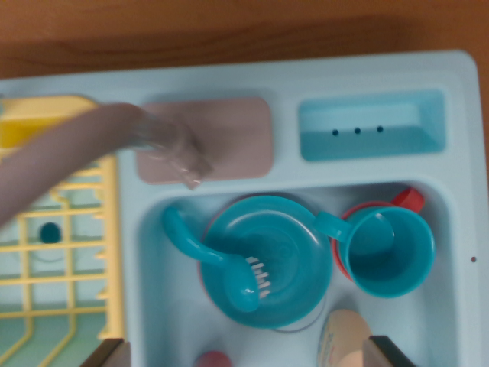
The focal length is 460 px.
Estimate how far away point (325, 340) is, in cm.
33.6
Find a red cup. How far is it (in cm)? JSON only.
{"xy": [409, 199], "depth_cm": 32.0}
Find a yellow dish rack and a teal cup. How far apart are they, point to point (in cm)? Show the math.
Yellow dish rack: pixel (51, 311), depth ~ 35.2 cm
Teal cup: pixel (386, 248), depth ~ 33.4 cm
Offset across the image ~ 25.0 cm
Depth offset = 35.2 - 33.4 = 1.8 cm
Total distance = sqrt(offset across the image**2 + depth offset**2) = sqrt(25.0**2 + 1.8**2) = 25.1 cm
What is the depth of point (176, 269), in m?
0.35
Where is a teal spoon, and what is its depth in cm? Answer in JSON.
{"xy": [240, 282], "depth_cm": 32.0}
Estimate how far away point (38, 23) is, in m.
0.40
